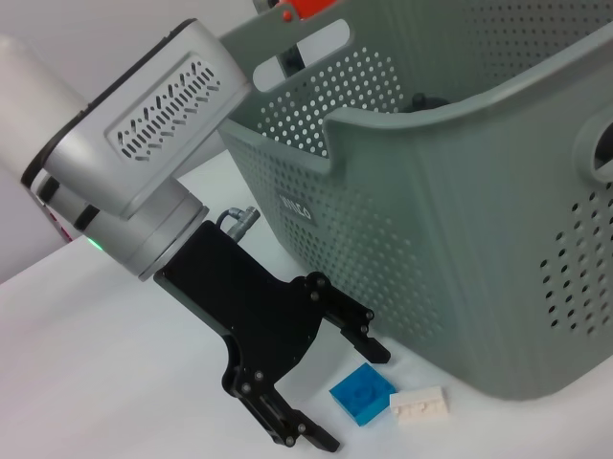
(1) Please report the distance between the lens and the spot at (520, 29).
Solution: About 487 millimeters from the camera.
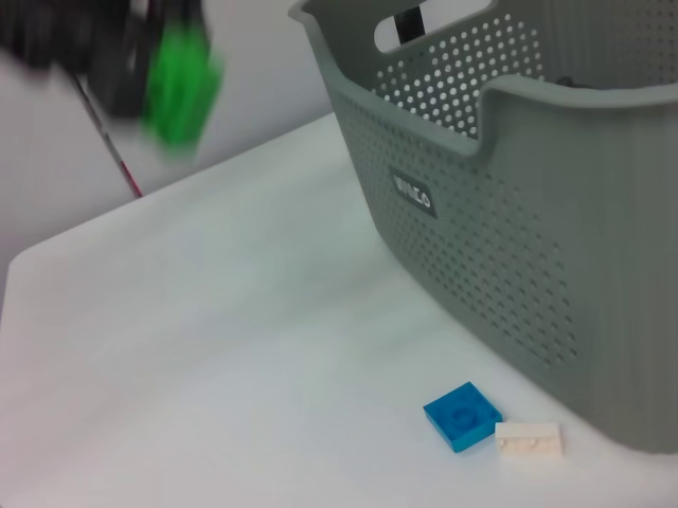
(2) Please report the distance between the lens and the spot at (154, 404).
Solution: About 455 millimeters from the camera.
